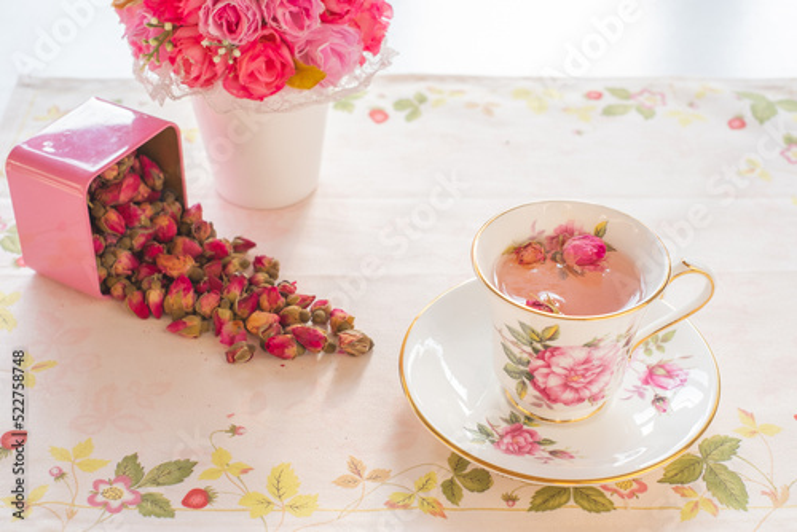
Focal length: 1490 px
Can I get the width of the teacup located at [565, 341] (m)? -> Close to 0.083 m.
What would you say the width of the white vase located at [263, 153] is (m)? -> It measures about 0.063 m.
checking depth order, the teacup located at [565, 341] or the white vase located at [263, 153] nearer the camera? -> Closer: the teacup
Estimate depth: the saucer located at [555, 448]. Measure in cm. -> About 66.1 cm from the camera.
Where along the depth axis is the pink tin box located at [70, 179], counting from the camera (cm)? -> The depth is 71.8 cm.
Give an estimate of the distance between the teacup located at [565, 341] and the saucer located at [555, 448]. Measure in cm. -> Around 5.1 cm.
